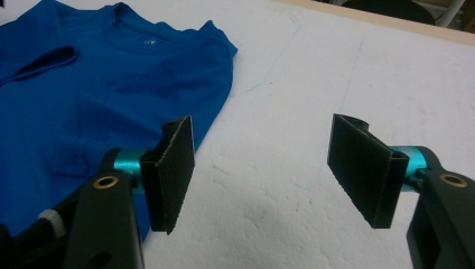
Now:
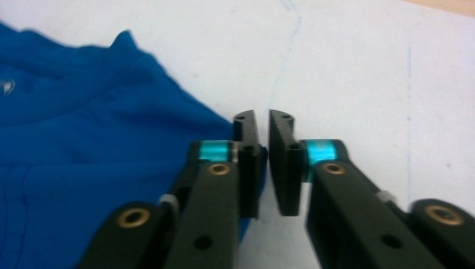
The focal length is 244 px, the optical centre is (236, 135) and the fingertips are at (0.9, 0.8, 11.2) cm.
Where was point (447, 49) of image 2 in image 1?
[384, 43]
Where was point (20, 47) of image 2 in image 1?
[157, 28]
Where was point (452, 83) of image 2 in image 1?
[382, 56]
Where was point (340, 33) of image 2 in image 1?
[322, 33]
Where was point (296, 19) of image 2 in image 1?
[298, 27]
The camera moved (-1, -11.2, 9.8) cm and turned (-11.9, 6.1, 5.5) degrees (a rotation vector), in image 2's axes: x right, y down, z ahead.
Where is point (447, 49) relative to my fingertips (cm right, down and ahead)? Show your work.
In image 1: (384, 43)
Lens distortion: small
Corrected for the turn = (384, 43) rotated by (11.9, -6.1, -5.5) degrees = (352, -27)
Shift in x = 352 - 447 = -95 px
Pixels from centre = 352 - 236 = 116 px
Depth = (focal length × move right - pixels from centre × move ahead) / shift = (244 × (-1) - 116 × 9.8) / (-95) = (-244 - 1136.8) / (-95) = -1380.8 / (-95) = 14.5 cm
Right of the camera ≈ 12.7 cm
Down from the camera ≈ -5.1 cm
From the fingertips = (right, down, depth) - fingertips = (12.7, -5.1, 14.5) - (0.9, 0.8, 11.2) = (11.8, -5.9, 3.3) cm
Between the fingers? no
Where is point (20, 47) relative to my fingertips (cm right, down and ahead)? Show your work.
In image 1: (157, 28)
Lens distortion: small
Corrected for the turn = (157, 28) rotated by (11.9, -6.1, -5.5) degrees = (100, -35)
Shift in y = -35 - 47 = -82 px
Pixels from centre = -35 - 135 = -170 px
Depth = (focal length × move down - pixels from centre × move ahead) / shift = (244 × (-11.2) - (-170) × 9.8) / (-82) = (-2732.8 - (-1666)) / (-82) = -1066.8 / (-82) = 13.0 cm
Right of the camera = (x - centre x) × depth / focal length = (20 - 236) × 13.0 / 244 = -11.5 cm
Down from the camera = (y - centre y) × depth / focal length = (47 - 135) × 13.0 / 244 = -4.7 cm
From the fingertips = (right, down, depth) - fingertips = (-11.5, -4.7, 13.0) - (0.9, 0.8, 11.2) = (-12.4, -5.5, 1.8) cm
Between the fingers? no
